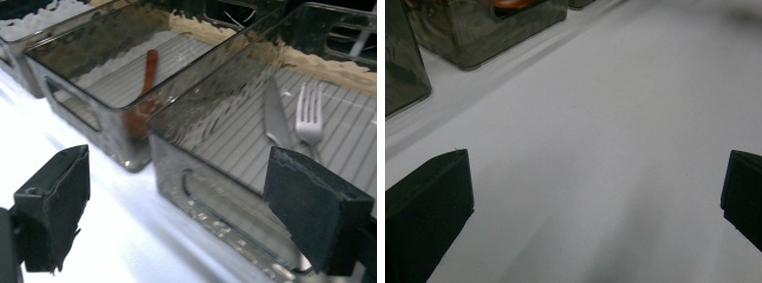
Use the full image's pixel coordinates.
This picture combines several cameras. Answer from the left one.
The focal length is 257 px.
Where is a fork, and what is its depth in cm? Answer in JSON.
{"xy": [308, 114], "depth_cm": 26.6}
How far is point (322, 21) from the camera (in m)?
0.282
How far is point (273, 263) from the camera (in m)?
0.151
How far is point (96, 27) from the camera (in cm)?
32.7
